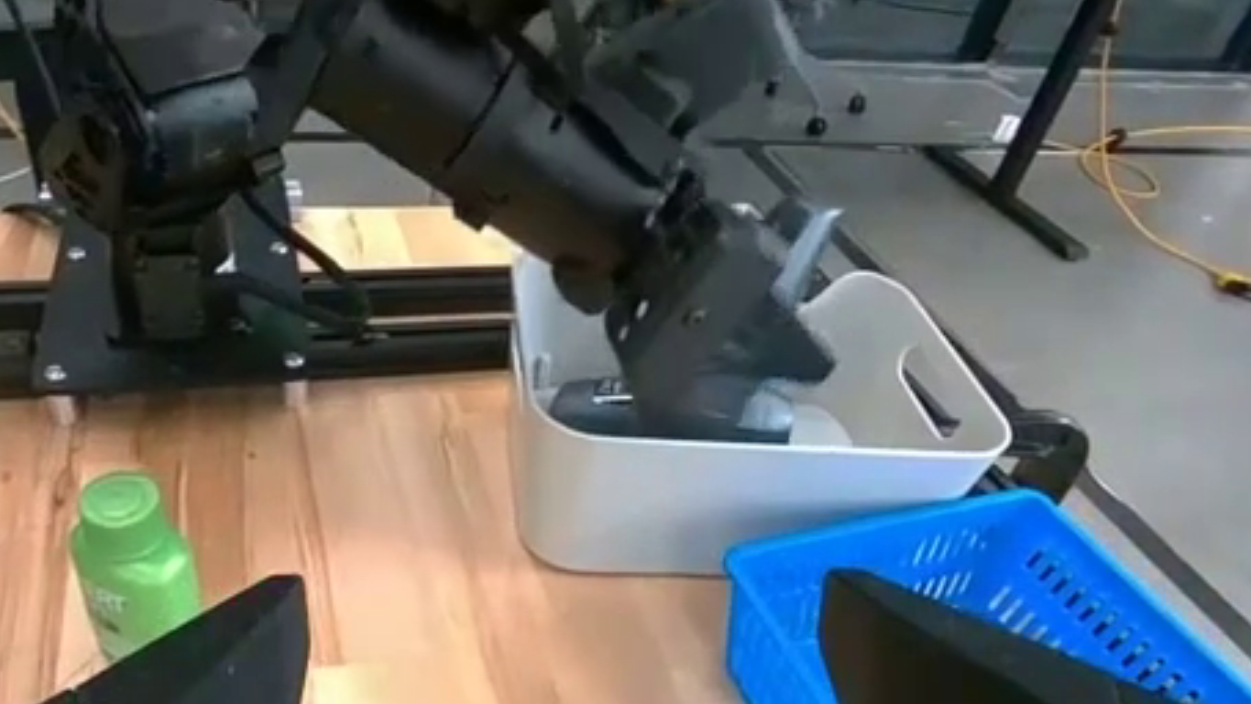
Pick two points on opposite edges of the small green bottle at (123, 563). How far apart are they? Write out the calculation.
Actual size ~ 3.1 cm
Edge pixels: (77, 579), (184, 543)
Size in the image = sqrt((184 - 77)**2 + (579 - 543)**2) = 113 px
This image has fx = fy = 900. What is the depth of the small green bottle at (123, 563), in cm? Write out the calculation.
Distance from the camera = focal length * actual size / size in the image = 900 * 3.1 / 113 = 24.7 cm
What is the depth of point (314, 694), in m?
0.32
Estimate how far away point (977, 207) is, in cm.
287.7
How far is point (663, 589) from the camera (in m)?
0.38
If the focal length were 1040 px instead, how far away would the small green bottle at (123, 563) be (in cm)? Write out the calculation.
Distance from the camera = focal length * actual size / size in the image = 1040 * 3.1 / 113 = 28.5 cm
